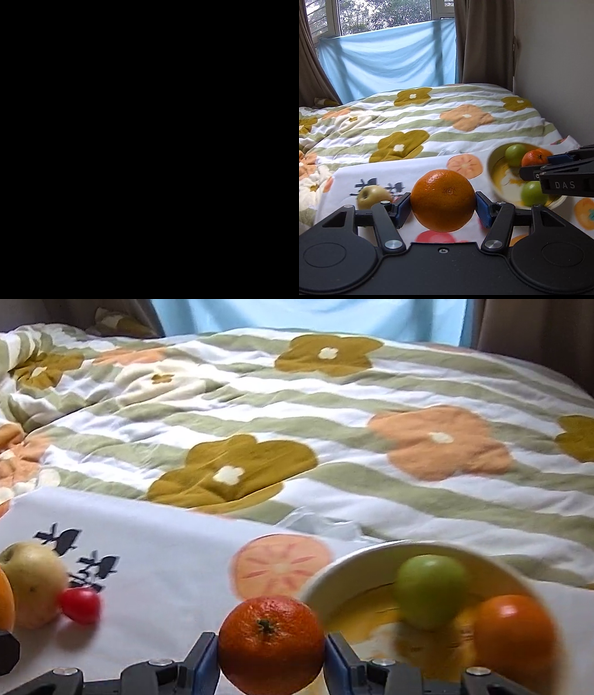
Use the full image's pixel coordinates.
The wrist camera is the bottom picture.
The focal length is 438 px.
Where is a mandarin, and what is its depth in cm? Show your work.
Position in the image: (270, 654)
Edges: (217, 647), (325, 647)
Size in pixels = 325 - 217 = 108 px
Actual size ≈ 3.2 cm
Distance from the camera = focal length · actual size / size in pixels = 438 · 3.2 / 108 = 13.0 cm
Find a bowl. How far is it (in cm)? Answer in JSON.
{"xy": [321, 590], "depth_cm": 30.2}
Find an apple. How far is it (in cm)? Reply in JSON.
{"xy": [34, 584], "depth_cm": 30.8}
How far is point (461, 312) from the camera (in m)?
1.277
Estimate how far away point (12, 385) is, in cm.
103.8
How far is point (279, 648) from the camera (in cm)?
12.2
